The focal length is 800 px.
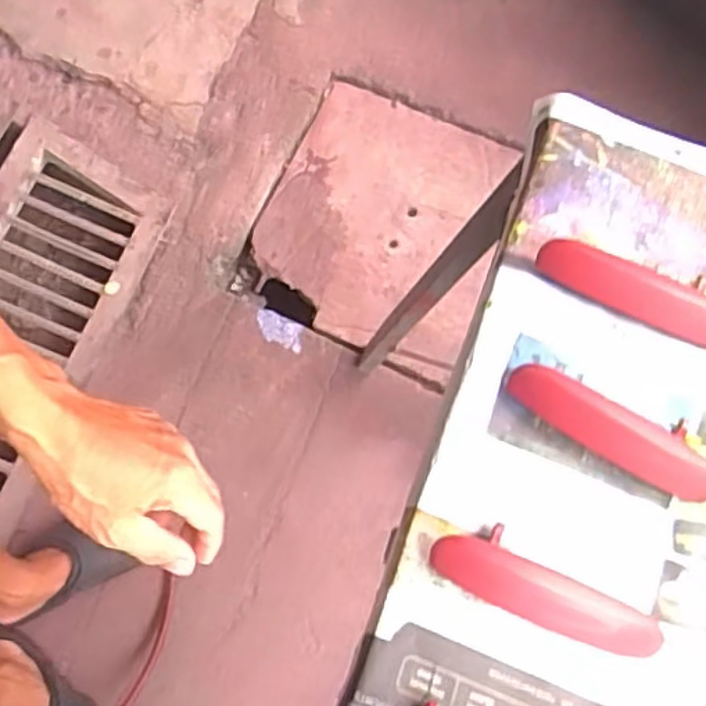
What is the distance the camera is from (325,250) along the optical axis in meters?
1.42

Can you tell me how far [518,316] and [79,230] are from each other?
0.96 m

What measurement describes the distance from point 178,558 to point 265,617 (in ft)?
2.61

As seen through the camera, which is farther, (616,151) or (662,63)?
(662,63)

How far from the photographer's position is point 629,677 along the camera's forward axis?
59.3 cm

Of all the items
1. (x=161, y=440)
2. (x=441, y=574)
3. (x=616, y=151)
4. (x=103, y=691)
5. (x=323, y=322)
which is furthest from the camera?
(x=323, y=322)

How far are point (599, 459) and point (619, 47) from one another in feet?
3.86

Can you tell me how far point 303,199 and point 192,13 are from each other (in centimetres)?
43.4

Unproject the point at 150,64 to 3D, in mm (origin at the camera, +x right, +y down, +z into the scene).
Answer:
(-376, -537, 1425)

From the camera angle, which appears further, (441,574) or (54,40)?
(54,40)

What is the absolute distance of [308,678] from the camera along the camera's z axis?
3.996 ft

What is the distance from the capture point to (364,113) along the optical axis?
59.83 inches

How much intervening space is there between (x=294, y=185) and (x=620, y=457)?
38.03 inches

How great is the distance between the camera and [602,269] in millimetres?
663

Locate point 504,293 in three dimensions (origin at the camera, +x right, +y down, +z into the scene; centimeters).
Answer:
(12.1, -4.9, 66.3)

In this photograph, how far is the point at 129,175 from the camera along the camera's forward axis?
1384 mm

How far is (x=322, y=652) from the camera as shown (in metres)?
1.23

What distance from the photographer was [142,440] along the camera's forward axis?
1.554ft

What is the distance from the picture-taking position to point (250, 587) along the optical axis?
1222 millimetres

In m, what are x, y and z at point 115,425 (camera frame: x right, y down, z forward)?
(-0.143, 0.044, 0.471)

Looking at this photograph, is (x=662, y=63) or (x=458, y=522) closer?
(x=458, y=522)

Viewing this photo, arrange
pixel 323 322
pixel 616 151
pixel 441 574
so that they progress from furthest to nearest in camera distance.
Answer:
pixel 323 322 → pixel 616 151 → pixel 441 574

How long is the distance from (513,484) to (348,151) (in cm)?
100.4
